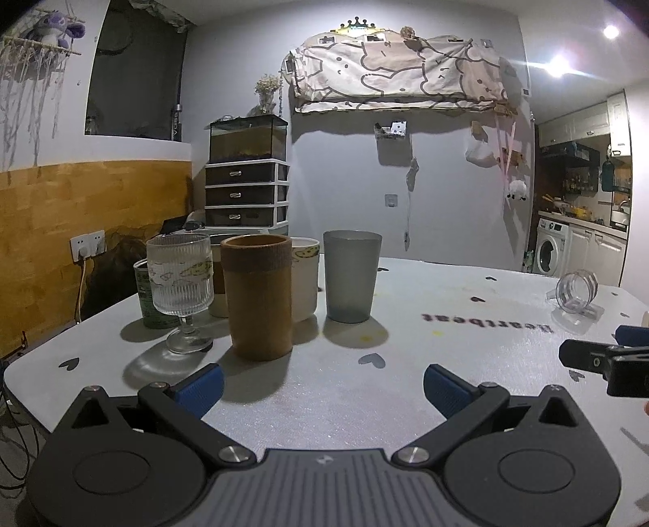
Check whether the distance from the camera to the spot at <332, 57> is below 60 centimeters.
No.
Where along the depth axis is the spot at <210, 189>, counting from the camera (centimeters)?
115.8
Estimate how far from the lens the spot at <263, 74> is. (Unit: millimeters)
1142
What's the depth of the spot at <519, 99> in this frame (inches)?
36.2
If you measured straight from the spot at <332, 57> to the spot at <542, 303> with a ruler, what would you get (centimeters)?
127.7
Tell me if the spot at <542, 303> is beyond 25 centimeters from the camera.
Yes.
